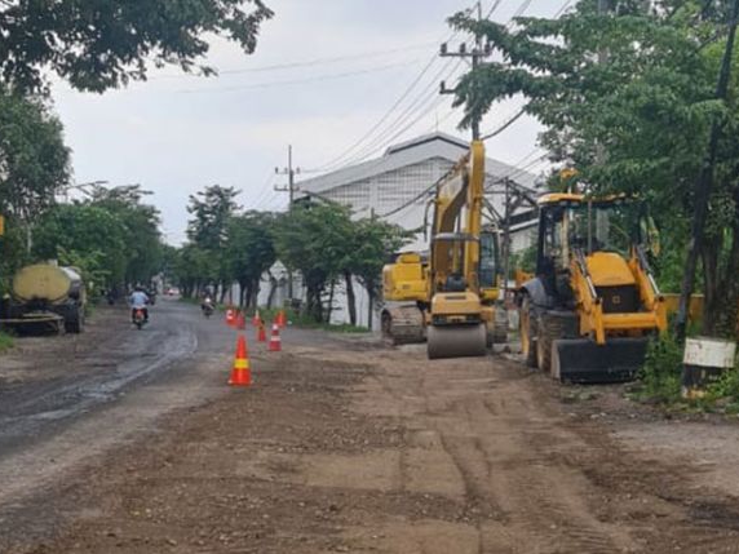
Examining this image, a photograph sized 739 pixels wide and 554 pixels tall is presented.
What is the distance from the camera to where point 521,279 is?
24586 millimetres

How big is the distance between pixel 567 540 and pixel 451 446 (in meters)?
4.34

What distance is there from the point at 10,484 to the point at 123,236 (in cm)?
6642

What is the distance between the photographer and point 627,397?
52.5 feet

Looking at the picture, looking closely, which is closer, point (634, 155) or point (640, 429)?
point (640, 429)

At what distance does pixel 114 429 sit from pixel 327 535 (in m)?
5.72

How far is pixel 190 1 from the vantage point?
53.6 feet

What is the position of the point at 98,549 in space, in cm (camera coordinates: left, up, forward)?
(167, -168, 675)

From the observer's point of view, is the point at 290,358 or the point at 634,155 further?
the point at 290,358

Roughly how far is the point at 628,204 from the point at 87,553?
13664mm

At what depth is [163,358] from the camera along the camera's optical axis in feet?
80.6

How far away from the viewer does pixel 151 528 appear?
7.33m

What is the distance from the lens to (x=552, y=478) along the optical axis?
9.61 meters

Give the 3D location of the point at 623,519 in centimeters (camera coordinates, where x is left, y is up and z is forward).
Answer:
(-183, -175, 785)

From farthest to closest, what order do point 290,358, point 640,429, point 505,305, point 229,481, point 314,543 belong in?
1. point 505,305
2. point 290,358
3. point 640,429
4. point 229,481
5. point 314,543

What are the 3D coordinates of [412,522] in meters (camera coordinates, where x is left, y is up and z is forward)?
(-0.30, -1.73, 7.67)

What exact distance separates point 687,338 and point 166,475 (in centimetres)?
847

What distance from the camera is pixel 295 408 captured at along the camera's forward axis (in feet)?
48.0

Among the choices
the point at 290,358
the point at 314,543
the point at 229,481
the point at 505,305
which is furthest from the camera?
the point at 505,305

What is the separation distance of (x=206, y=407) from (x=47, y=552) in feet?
25.7

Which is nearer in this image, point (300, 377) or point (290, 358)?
point (300, 377)

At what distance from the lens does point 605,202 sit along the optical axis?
62.6 feet

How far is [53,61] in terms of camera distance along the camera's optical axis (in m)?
18.0
